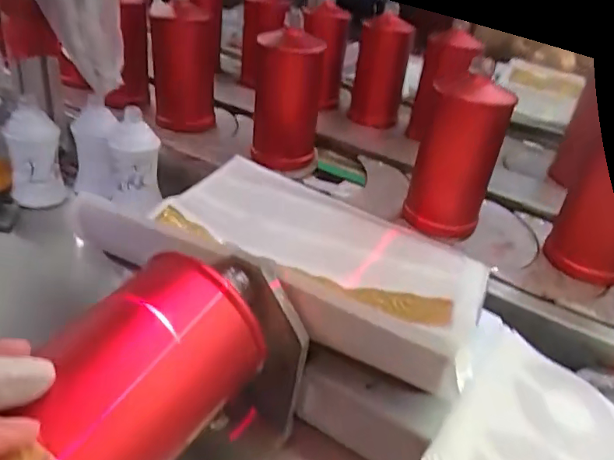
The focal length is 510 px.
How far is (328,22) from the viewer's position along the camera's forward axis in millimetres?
869

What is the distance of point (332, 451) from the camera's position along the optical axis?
0.355 m

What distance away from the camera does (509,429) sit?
357 mm

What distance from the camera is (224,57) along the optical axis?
3.571ft

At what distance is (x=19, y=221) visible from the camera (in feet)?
1.888

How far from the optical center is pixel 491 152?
0.574m

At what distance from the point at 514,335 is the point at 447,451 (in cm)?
16.7

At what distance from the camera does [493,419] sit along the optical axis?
0.357m

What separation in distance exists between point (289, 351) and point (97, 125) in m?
0.391

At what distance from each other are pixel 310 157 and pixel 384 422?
441 mm

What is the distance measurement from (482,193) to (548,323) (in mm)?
197

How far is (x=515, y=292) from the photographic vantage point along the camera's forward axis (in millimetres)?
493

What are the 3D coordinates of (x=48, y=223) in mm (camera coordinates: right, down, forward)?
(-292, -7, 582)

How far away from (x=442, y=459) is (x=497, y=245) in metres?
0.341

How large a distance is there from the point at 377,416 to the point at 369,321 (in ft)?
0.263

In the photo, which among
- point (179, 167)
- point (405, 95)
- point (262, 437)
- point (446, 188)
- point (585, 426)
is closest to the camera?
point (262, 437)

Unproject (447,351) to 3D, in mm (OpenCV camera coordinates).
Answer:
(82, 71, 298)

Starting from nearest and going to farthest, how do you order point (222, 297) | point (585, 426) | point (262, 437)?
point (222, 297) → point (262, 437) → point (585, 426)

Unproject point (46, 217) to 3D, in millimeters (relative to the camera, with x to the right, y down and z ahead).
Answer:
(-298, -15, 589)

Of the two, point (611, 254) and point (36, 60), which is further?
point (36, 60)

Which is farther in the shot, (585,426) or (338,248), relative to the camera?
(338,248)

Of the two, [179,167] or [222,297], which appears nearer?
[222,297]

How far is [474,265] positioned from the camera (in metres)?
0.477
